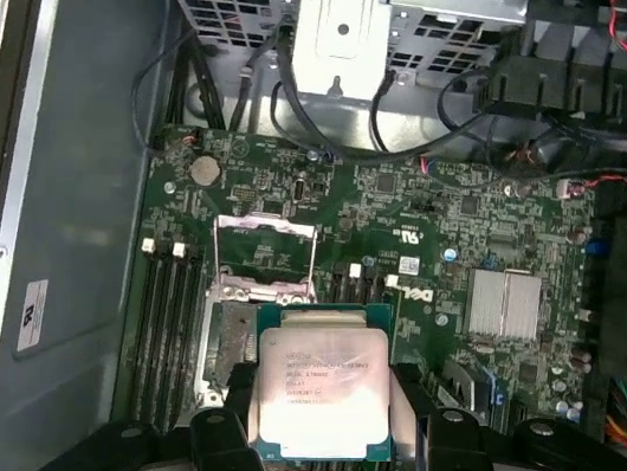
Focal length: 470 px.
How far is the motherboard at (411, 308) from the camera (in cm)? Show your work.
Real size ≈ 30.2 cm
Edge pixels: (133, 273), (579, 330)
Size in pixels = √((579 − 133)² + (330 − 273)²) = 450 px
Depth = focal length × real size ÷ size in pixels = 470 × 30.2 ÷ 450 = 31.5 cm
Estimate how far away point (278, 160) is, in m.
0.322
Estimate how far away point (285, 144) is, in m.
0.321
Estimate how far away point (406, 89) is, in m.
0.338
